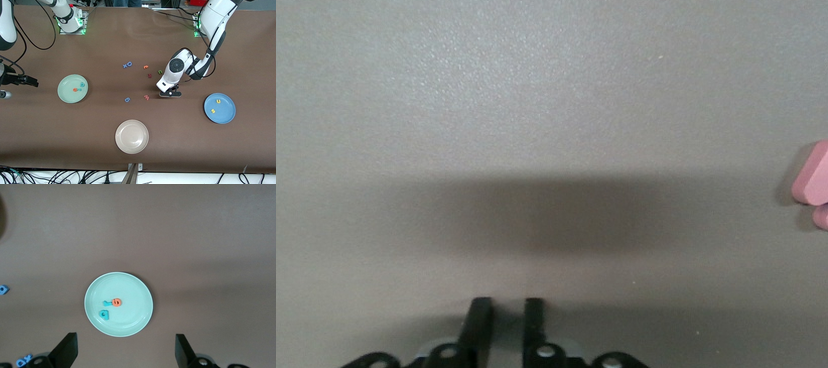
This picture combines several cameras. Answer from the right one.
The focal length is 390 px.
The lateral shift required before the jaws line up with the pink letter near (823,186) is 11.8 centimeters to the right.
